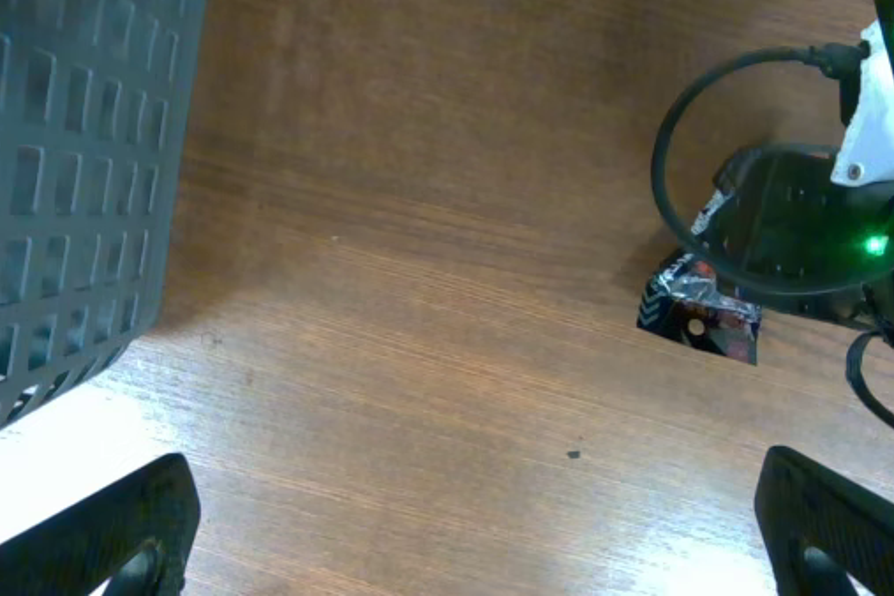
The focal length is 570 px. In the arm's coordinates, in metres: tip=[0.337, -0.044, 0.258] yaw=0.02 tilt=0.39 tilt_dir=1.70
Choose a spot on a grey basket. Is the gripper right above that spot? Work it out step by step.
Grey basket: at (59, 39)
Going straight down, the gripper lands at: (498, 306)
Error right in the picture ≈ -0.175 m
Error up in the picture ≈ 0.118 m
Picture right, in the arm's axes = (cos(yaw), sin(yaw)) = (cos(0.02), sin(0.02)) = (1.000, 0.020)
Picture up, in the arm's axes = (-sin(yaw), cos(yaw)) = (-0.020, 1.000)
Move = error right · picture right + error up · picture up = -0.175 · (1.000, 0.020) + 0.118 · (-0.020, 1.000) = (-0.177, 0.114) m
Target = tip + move = (0.337, -0.044) + (-0.177, 0.114) = (0.160, 0.070) m
Length of the move = √((-0.177)² + 0.114²) = 0.211 m
Lined up (within 0.02 m)? 0.211 ≥ 0.02, so no
